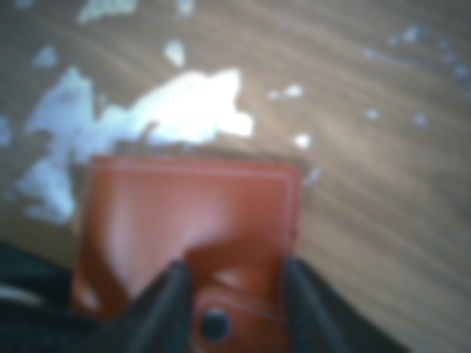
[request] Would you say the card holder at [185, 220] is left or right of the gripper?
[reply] Left.
